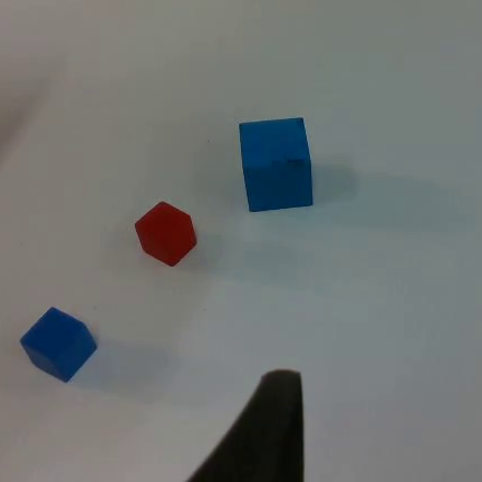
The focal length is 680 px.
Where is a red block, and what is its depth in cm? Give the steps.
Pixel: (165, 230)
Edges: (147, 213), (186, 253)
Span in pixels = √((186 − 147)² + (253 − 213)²) = 56 px
Actual span ≈ 3.9 cm
Depth = focal length × actual span / span in pixels = 680 × 3.9 / 56 = 47.4 cm
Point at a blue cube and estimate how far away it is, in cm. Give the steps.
Pixel: (273, 146)
Edges: (271, 121), (281, 207)
Span in pixels = √((281 − 271)² + (207 − 121)²) = 87 px
Actual span ≈ 6.5 cm
Depth = focal length × actual span / span in pixels = 680 × 6.5 / 87 = 50.8 cm
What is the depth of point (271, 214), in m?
0.517
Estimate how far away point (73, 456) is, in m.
0.394
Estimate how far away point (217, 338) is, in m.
0.445
